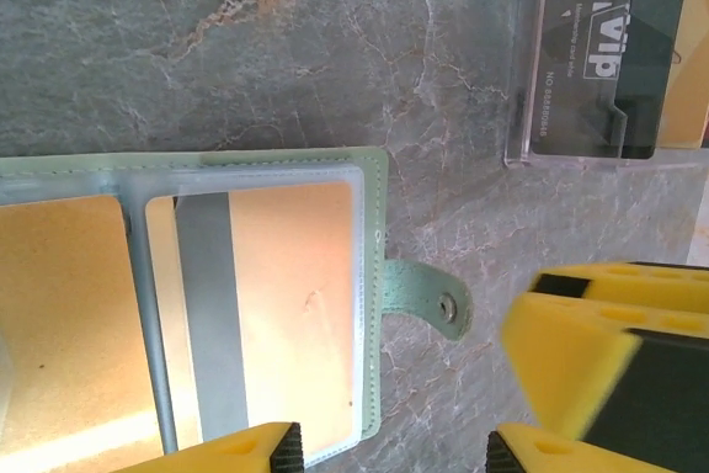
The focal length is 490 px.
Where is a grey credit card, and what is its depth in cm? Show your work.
Pixel: (611, 20)
Opposite edges: (540, 52), (670, 68)
Span in pixels = √((670 − 540)² + (68 − 52)²) = 131 px
True span ≈ 5.6 cm
Distance = focal length × true span / span in pixels = 490 × 5.6 / 131 = 20.9 cm
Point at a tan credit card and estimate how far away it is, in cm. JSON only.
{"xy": [677, 121], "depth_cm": 23.0}
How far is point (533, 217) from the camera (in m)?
0.261
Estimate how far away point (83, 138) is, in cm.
10.4
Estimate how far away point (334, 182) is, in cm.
14.4
